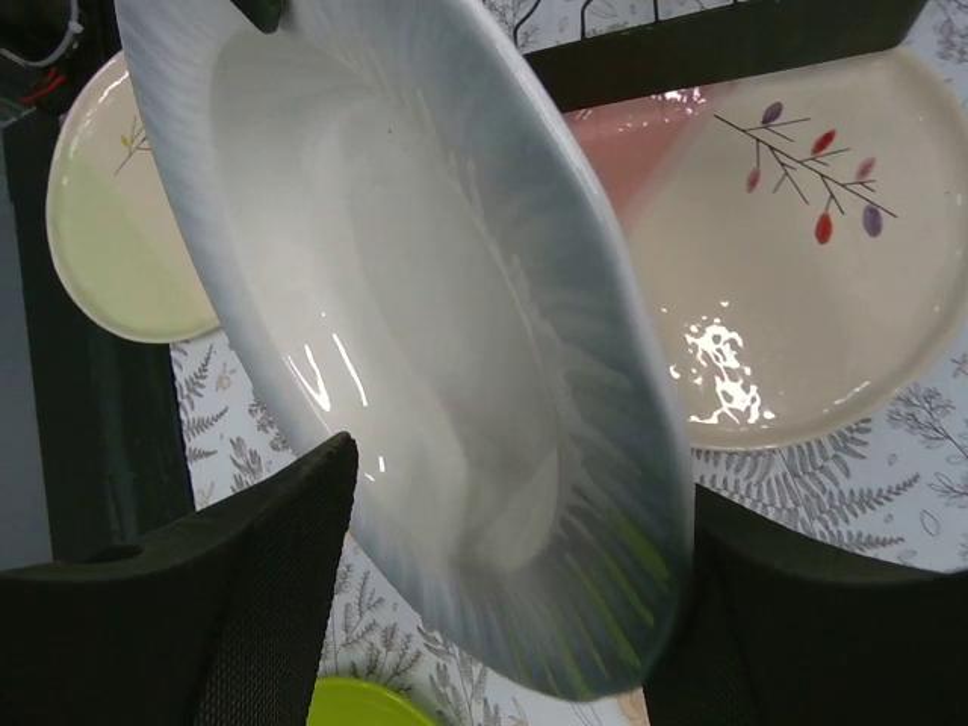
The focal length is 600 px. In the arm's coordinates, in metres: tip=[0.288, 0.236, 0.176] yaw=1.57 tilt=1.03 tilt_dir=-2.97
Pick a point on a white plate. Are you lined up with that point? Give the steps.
White plate: pixel (123, 263)
Going straight down, the gripper lands at: (501, 446)
Offset right in the image ≈ -0.294 m
Offset up in the image ≈ 0.123 m
Image right, in the arm's axes = (cos(yaw), sin(yaw)) = (cos(1.57), sin(1.57)) = (0.001, 1.000)
Image up, in the arm's axes = (-sin(yaw), cos(yaw)) = (-1.000, 0.001)
Move = offset right × image right + offset up × image up = -0.294 × (0.001, 1.000) + 0.123 × (-1.000, 0.001) = (-0.123, -0.294) m
New position = tip + move = (0.288, 0.236) + (-0.123, -0.294) = (0.165, -0.058) m
Length of the move = √((-0.123)² + (-0.294)²) = 0.319 m
Lined up (within 0.02 m)? 0.319 ≥ 0.02, so no
